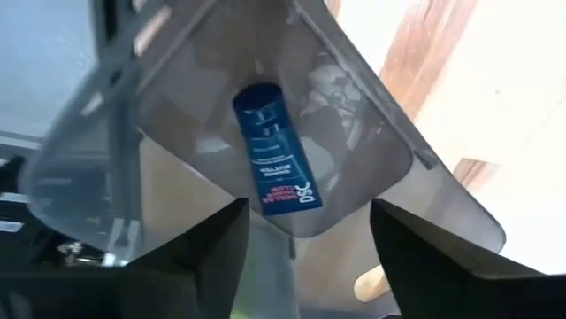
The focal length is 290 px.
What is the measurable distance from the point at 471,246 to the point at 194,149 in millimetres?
175

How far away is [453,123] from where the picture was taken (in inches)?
8.03

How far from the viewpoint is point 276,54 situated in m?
0.170

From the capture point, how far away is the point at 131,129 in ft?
0.627

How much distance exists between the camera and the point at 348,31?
0.166 meters

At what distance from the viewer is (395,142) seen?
8.24 inches

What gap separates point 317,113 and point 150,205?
0.491 feet

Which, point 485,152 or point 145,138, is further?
point 485,152

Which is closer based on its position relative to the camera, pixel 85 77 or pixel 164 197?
pixel 85 77

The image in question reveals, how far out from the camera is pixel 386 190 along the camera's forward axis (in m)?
0.234

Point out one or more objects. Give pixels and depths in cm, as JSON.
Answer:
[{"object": "grey bin", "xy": [177, 115], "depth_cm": 18.8}]

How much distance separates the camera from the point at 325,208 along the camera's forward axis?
242 mm

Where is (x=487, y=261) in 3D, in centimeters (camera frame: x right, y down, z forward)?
(4.4, 2.2, 6.1)

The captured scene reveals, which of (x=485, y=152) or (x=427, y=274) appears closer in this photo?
(x=427, y=274)

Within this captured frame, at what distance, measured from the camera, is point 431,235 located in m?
0.074

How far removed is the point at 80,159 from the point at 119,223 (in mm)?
63

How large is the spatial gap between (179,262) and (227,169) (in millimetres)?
155

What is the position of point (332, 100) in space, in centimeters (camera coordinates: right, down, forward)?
(3.2, -3.9, 18.8)
